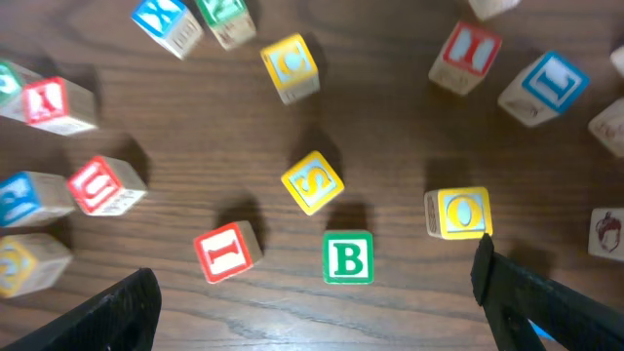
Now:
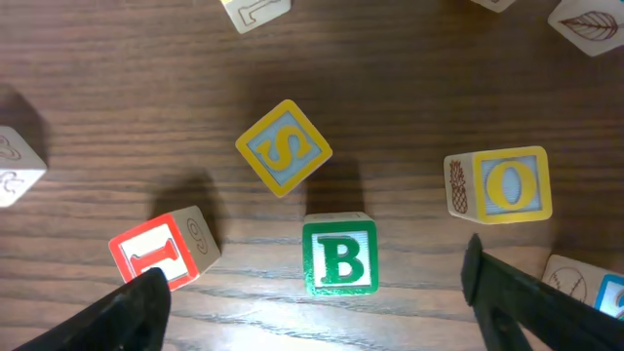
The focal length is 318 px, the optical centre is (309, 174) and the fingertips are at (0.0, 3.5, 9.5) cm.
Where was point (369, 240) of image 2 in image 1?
[367, 246]
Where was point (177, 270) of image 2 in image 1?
[238, 261]
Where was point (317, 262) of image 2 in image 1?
[331, 259]
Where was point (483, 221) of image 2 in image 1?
[445, 237]
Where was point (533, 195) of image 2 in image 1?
[480, 220]
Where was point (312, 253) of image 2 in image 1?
[328, 253]
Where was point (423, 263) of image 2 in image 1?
[409, 270]
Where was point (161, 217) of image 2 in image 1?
[228, 225]
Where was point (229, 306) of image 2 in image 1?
[267, 295]
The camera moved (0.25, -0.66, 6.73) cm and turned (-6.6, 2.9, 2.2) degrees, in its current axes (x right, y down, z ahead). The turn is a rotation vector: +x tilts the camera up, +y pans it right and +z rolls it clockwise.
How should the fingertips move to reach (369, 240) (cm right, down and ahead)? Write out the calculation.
In image 1: (367, 246)
Lens distortion: small
Without the rotation = (367, 246) rotated by (6.6, -2.9, -2.2) degrees = (352, 206)
Disparity in y = 206 - 240 = -34 px
Pixels from centre = 206 - 174 = 32 px
Depth = (focal length × move down - pixels from centre × move ahead) / disparity = (318 × (-0.66) - 32 × 6.73) / (-34) = (-209.88 - 215.36) / (-34) = -425.24 / (-34) = 12.5 cm
Right of the camera = (x - centre x) × depth / focal length = (369 - 309) × 12.5 / 318 = 2.4 cm
Down from the camera = (y - centre y) × depth / focal length = (240 - 174) × 12.5 / 318 = 2.6 cm
From the fingertips = (right, down, depth) - fingertips = (2.4, 2.6, 12.5) - (0.0, 3.5, 9.5) = (2.4, -0.9, 3.0) cm
Between the fingers? no
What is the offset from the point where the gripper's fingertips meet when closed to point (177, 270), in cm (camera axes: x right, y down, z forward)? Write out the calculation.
In image 1: (238, 261)
Lens distortion: small
Without the rotation = (238, 261) rotated by (6.6, -2.9, -2.2) degrees = (226, 226)
Disparity in x = 226 - 177 = 49 px
Pixels from centre = 226 - 309 = -83 px
Depth = (focal length × move right - pixels from centre × move ahead) / disparity = (318 × 0.25 - (-83) × 6.73) / 49 = (79.5 - (-558.59)) / 49 = 638.09 / 49 = 13.0 cm
Right of the camera = (x - centre x) × depth / focal length = (177 - 309) × 13.0 / 318 = -5.4 cm
Down from the camera = (y - centre y) × depth / focal length = (270 - 174) × 13.0 / 318 = 3.9 cm
From the fingertips = (right, down, depth) - fingertips = (-5.4, 3.9, 13.0) - (0.0, 3.5, 9.5) = (-5.4, 0.4, 3.5) cm
Between the fingers? no
